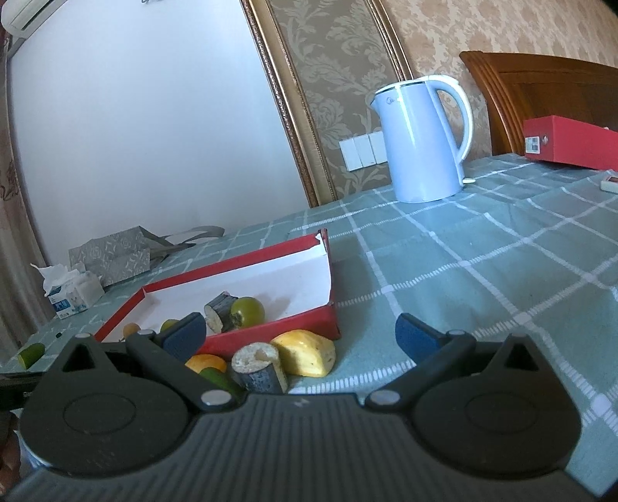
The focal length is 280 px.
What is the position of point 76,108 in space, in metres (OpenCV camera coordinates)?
(-0.895, -0.548, 0.788)

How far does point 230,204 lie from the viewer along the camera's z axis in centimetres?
90.4

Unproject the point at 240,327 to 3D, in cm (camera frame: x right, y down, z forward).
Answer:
(-5.7, 7.8, 26.3)

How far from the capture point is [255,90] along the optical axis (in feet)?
2.616

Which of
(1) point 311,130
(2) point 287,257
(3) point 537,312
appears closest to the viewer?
(3) point 537,312

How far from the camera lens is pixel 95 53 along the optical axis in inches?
28.43

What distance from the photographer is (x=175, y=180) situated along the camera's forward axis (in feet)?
2.892

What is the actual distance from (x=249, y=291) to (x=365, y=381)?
0.727 ft

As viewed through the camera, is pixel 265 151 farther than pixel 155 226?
No

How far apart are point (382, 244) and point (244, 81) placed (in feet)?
2.341

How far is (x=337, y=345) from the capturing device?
8.70 inches

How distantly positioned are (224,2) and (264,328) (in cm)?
102.8

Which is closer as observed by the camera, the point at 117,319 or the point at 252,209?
the point at 117,319

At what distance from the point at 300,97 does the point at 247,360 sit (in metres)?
0.722

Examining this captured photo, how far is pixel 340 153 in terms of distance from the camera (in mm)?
771

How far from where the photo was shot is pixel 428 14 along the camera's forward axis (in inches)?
26.07

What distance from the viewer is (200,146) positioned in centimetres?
85.0

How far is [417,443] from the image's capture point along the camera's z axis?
41 millimetres

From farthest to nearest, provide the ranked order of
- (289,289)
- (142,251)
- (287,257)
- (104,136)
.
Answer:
(104,136) > (142,251) > (287,257) > (289,289)

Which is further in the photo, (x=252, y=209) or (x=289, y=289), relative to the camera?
(x=252, y=209)

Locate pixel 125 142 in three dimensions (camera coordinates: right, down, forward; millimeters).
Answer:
(-622, -367, 839)

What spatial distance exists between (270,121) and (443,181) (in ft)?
1.855

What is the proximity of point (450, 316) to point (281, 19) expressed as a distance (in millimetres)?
863
